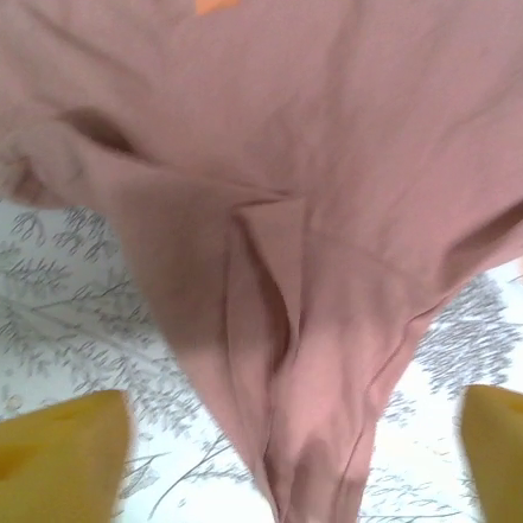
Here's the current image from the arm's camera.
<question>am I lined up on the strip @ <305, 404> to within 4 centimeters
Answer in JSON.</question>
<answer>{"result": false}</answer>
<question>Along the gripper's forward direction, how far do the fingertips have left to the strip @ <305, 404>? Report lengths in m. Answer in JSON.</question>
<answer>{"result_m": 0.084}</answer>
